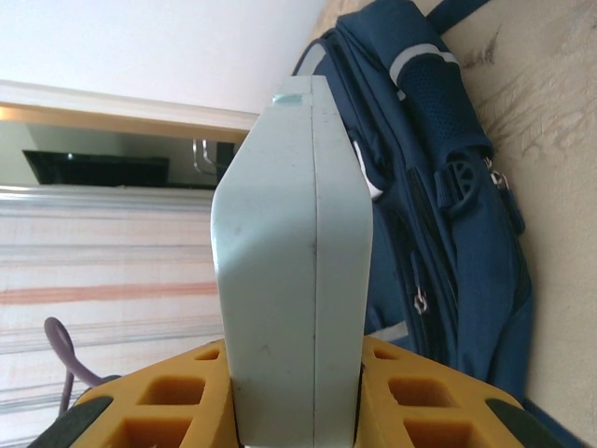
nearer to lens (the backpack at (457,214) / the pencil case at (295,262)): the pencil case
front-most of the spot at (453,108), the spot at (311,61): the spot at (453,108)
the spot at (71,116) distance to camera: 718 mm
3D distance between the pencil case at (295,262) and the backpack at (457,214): 197 mm
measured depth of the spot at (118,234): 889 mm
